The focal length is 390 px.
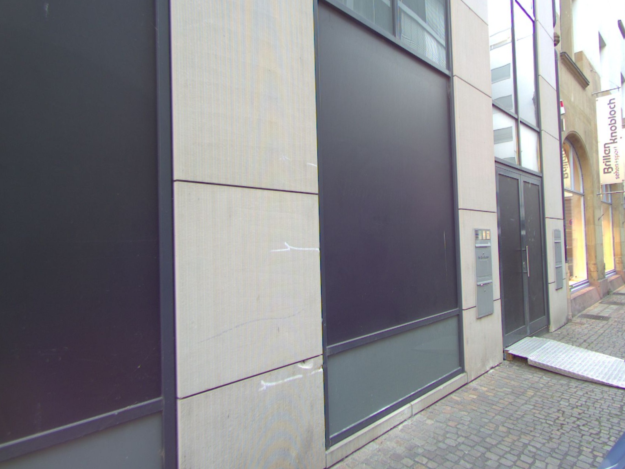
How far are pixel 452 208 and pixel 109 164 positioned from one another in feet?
10.4

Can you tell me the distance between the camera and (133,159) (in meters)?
1.81

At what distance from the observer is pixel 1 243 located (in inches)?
59.6

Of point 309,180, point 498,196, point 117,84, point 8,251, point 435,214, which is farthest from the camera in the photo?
point 498,196

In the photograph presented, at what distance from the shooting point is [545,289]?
18.8 feet

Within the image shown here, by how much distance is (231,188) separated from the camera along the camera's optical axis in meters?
2.14

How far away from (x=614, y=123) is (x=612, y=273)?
4401 mm

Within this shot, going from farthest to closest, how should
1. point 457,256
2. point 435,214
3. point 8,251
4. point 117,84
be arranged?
point 457,256
point 435,214
point 117,84
point 8,251

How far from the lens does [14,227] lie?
4.98 feet

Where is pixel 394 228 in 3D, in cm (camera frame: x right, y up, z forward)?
(68, 5, 319)

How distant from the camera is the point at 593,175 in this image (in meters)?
9.23

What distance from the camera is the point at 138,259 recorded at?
1.81 m

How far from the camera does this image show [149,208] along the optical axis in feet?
6.16

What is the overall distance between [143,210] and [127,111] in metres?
0.44

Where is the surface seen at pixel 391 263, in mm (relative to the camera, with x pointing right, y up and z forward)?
(647, -225, 3152)

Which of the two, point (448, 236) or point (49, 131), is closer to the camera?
point (49, 131)

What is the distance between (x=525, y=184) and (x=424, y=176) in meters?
2.77

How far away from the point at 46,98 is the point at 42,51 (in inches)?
7.0

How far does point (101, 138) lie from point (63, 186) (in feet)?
0.82

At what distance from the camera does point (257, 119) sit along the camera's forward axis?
7.38 feet

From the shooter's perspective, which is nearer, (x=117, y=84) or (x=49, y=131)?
(x=49, y=131)

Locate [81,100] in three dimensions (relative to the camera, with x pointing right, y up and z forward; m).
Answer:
(-0.96, 0.54, 1.68)

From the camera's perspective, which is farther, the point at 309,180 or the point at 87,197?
the point at 309,180
